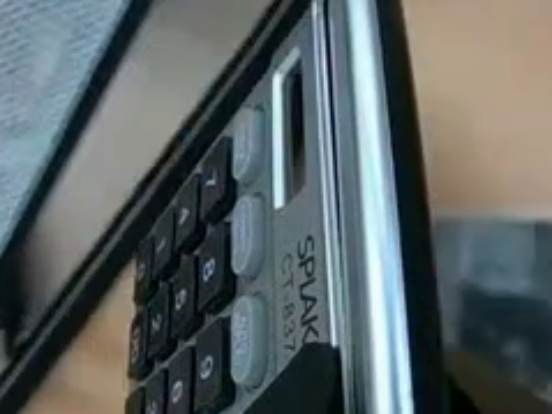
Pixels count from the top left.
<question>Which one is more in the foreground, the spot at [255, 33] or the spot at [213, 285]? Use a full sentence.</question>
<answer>Between the spot at [213, 285] and the spot at [255, 33], the nearer to the camera turns out to be the spot at [213, 285].</answer>
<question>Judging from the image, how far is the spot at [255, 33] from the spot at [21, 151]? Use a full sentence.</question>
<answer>The spot at [255, 33] and the spot at [21, 151] are 85 mm apart.</answer>
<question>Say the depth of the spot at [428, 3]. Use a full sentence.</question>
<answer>In this image, the depth of the spot at [428, 3] is roughly 217 mm.</answer>
